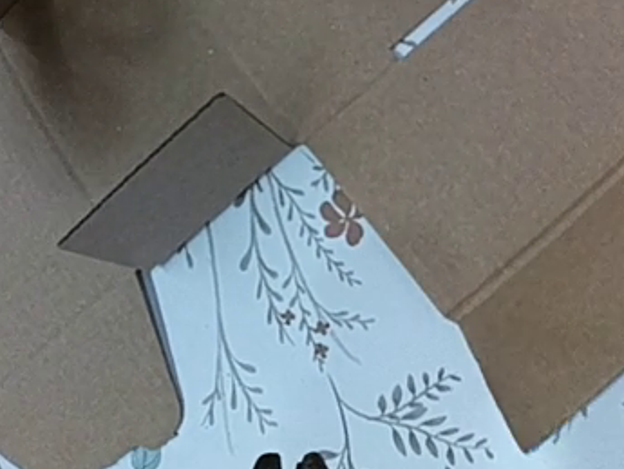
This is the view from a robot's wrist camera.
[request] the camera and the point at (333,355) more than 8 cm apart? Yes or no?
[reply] Yes.
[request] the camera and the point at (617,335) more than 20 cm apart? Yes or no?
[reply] No.
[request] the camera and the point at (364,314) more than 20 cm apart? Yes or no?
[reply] No.
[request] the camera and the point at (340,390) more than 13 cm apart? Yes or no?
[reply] Yes.
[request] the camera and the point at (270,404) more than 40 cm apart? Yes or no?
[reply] No.
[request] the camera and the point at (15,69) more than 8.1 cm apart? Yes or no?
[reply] Yes.
